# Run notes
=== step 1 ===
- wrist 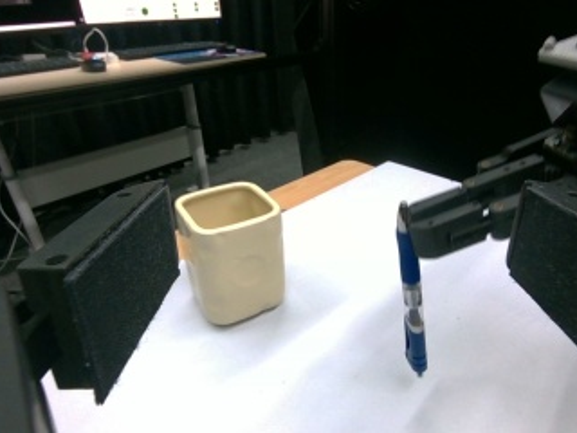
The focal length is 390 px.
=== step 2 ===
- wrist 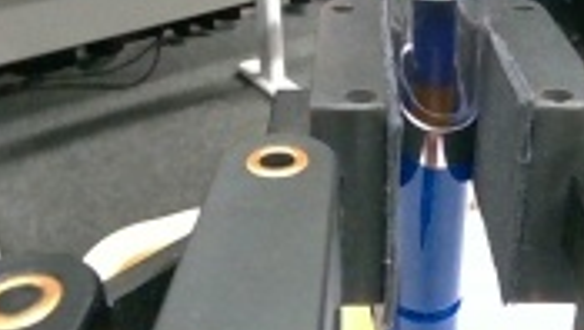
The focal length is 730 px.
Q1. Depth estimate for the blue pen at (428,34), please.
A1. 78 millimetres

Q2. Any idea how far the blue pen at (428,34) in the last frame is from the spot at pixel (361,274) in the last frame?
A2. 31 millimetres

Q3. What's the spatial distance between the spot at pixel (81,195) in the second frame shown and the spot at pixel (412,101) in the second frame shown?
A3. 1507 millimetres

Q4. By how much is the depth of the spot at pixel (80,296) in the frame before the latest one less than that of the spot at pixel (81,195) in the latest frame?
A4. 1464 millimetres

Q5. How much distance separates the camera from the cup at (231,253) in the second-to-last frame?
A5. 329 millimetres

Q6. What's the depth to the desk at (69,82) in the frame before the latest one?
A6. 1083 millimetres

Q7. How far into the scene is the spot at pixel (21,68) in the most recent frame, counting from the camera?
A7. 1972 millimetres

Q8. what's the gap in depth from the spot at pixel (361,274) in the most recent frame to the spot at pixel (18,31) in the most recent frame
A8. 1419 millimetres

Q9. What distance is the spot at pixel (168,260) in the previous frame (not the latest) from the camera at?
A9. 101 millimetres

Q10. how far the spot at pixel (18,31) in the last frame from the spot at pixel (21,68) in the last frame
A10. 488 millimetres

